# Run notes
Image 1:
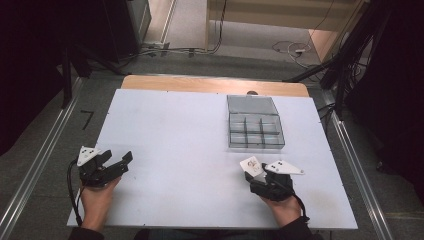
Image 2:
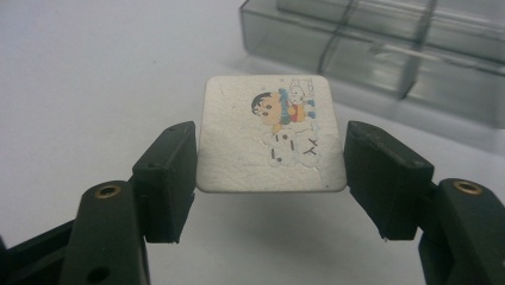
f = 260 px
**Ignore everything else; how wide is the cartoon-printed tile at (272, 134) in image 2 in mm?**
~51 millimetres

